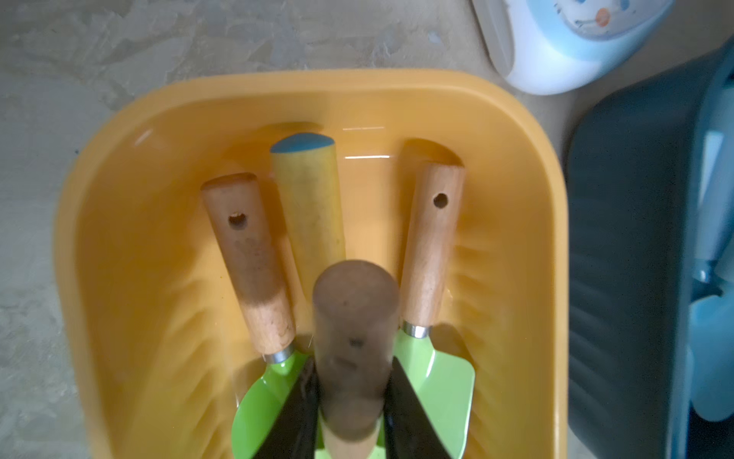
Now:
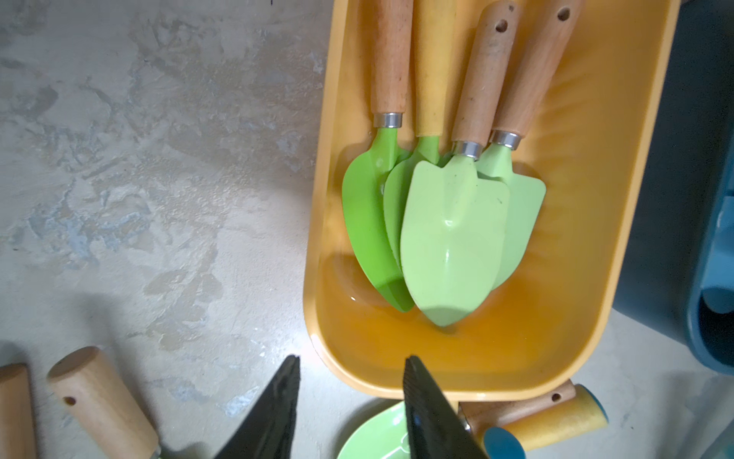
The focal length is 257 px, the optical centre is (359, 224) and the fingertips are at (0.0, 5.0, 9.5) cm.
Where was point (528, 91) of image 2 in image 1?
[423, 284]
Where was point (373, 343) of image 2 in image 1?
out of view
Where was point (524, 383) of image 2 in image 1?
out of view
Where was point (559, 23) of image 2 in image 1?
[437, 211]
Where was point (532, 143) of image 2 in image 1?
[455, 305]
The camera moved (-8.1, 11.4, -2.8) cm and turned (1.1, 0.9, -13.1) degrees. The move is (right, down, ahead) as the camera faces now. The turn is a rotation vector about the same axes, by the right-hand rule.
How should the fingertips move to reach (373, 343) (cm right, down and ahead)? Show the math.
Same point in image 1: out of view, so can't triangulate
Estimated depth ≈ 15.2 cm
Right of the camera ≈ 0.8 cm
Down from the camera ≈ 6.6 cm
From the fingertips = (right, down, depth) − fingertips = (0.8, 6.6, 15.2) − (0.0, 5.0, 9.5) = (0.8, 1.6, 5.7) cm
Would closing now pinch that exact spot? no
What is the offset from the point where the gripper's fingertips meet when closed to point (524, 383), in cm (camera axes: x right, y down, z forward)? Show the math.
Same point in image 1: out of view, so can't triangulate
Estimated depth ≈ 13.8 cm
Right of the camera ≈ 8.9 cm
Down from the camera ≈ 8.0 cm
From the fingertips = (right, down, depth) − fingertips = (8.9, 8.0, 13.8) − (0.0, 5.0, 9.5) = (8.9, 3.0, 4.3) cm
Would closing now pinch that exact spot? no
